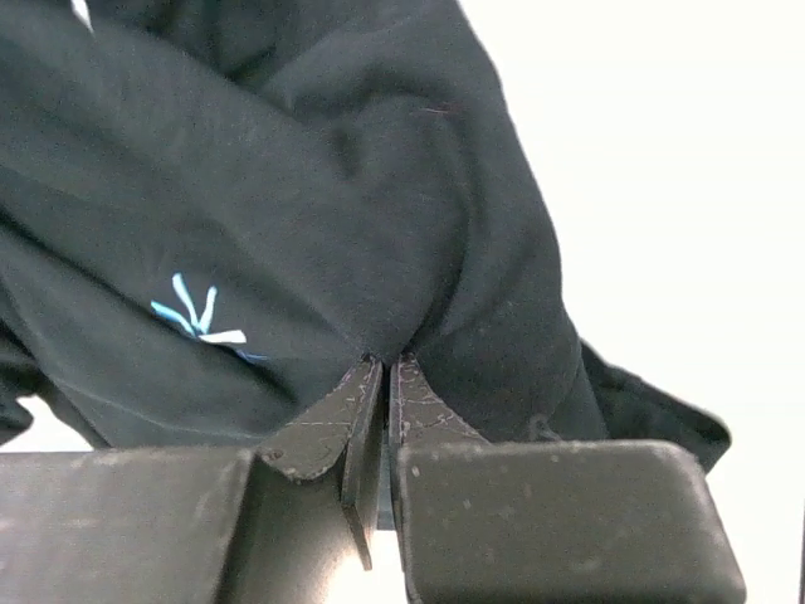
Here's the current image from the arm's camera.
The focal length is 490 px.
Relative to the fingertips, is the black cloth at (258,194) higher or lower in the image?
higher
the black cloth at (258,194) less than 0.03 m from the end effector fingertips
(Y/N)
N
